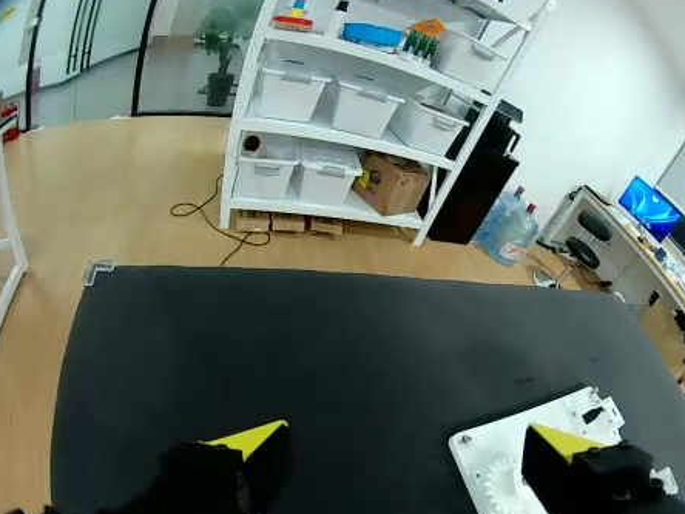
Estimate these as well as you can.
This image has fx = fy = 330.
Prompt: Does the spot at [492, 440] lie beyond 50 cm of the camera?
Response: no

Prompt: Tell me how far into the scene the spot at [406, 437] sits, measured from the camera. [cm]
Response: 25.4 cm or so.

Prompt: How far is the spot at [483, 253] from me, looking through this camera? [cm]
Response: Somewhere near 207.8 cm.

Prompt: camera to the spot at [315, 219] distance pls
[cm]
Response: Maybe 169.5 cm.

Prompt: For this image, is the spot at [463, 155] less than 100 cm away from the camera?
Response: no

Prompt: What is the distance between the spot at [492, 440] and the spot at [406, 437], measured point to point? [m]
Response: About 0.097 m.

